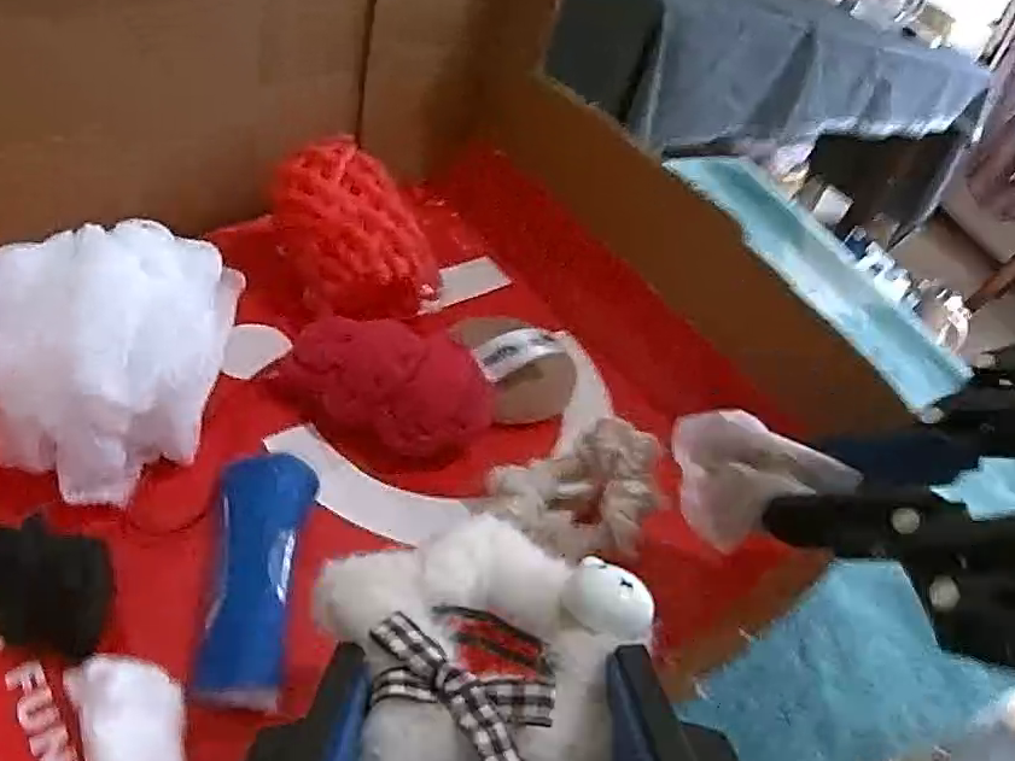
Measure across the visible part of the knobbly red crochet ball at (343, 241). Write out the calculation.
True size ≈ 4.9 cm
Opposite edges: (295, 270), (407, 203)
Apparent size = √((407 - 295)² + (270 - 203)²) = 131 px
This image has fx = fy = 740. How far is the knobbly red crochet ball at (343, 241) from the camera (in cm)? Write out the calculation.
Distance = focal length × true size / apparent size = 740 × 4.9 / 131 = 27.7 cm
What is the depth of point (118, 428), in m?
0.192
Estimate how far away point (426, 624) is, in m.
0.120
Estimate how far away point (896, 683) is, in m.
0.246
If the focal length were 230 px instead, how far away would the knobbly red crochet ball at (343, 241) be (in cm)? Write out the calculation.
Distance = focal length × true size / apparent size = 230 × 4.9 / 131 = 8.6 cm
